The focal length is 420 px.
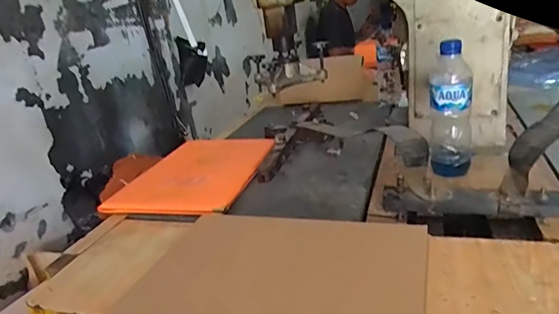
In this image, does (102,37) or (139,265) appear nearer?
(139,265)

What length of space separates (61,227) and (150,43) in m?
0.85

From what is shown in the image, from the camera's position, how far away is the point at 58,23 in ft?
4.38

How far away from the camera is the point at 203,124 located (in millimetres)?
1944

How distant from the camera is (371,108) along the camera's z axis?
4.002 feet

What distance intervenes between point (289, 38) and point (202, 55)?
92.3 cm

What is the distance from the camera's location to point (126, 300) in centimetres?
51.0

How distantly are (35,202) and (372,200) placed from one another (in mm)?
922

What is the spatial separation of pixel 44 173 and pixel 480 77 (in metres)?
1.11

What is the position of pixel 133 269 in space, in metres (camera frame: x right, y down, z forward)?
(-0.201, 0.154, 0.577)

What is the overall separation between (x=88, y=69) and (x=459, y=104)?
46.91 inches

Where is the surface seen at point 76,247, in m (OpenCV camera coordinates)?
(-0.313, 0.139, 0.650)

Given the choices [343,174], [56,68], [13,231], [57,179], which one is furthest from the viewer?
[56,68]

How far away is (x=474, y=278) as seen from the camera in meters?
0.47

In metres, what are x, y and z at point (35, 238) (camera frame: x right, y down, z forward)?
(-0.640, 0.213, 1.103)

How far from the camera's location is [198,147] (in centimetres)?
90.6

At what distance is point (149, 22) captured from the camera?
172.7cm

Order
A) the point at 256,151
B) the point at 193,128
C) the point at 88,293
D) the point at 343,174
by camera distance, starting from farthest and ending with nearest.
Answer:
the point at 193,128 > the point at 256,151 > the point at 343,174 > the point at 88,293

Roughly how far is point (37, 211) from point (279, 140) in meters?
0.71

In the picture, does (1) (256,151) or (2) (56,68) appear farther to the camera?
(2) (56,68)

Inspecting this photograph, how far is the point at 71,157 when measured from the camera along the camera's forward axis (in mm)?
1252

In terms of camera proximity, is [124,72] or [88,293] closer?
[88,293]

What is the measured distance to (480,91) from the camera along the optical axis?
0.79 meters
